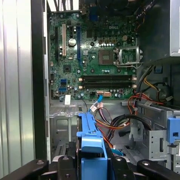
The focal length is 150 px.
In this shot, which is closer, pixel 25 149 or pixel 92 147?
pixel 92 147

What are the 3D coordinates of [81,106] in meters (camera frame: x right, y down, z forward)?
(-0.024, 0.045, 0.420)

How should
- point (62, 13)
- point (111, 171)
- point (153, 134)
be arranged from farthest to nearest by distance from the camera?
point (62, 13) → point (153, 134) → point (111, 171)

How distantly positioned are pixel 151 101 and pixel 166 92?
87 millimetres

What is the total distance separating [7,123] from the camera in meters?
0.420

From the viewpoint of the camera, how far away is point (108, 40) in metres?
0.415

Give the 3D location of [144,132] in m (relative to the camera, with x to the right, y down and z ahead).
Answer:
(0.148, 0.115, 0.410)

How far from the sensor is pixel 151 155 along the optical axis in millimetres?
292

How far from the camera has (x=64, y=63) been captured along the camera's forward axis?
411 mm

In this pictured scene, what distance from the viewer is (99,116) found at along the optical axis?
43.2 centimetres

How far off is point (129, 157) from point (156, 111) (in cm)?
14.8

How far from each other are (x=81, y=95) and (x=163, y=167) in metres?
0.320

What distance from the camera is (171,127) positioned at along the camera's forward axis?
0.284 m

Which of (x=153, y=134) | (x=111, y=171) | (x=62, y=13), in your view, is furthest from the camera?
(x=62, y=13)

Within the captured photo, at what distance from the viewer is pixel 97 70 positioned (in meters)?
0.421

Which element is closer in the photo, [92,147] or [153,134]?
[92,147]

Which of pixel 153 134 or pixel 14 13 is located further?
pixel 14 13

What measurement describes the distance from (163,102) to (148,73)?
8.7cm

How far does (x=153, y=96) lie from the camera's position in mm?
446

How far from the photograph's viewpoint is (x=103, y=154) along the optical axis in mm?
120

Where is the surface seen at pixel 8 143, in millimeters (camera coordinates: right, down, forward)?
(-244, 160, 423)

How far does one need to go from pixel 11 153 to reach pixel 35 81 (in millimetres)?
302

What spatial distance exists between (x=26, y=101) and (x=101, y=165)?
1.206ft
